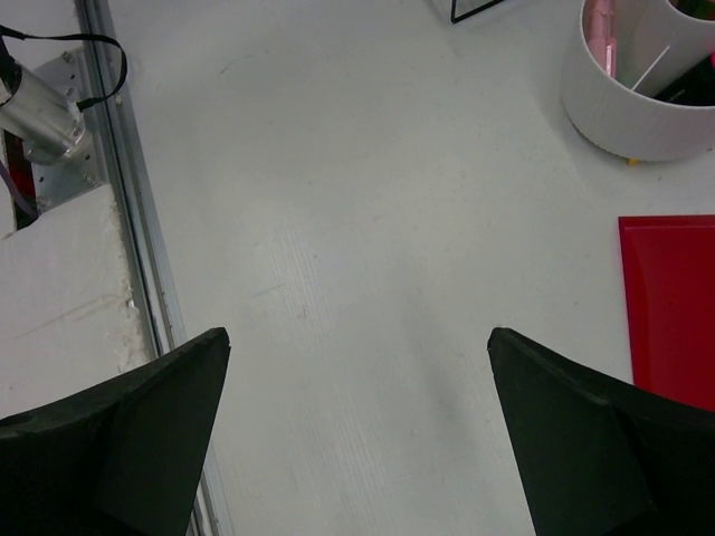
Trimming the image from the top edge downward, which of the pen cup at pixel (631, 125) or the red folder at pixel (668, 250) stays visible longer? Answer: The red folder
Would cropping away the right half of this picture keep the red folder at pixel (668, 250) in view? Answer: No
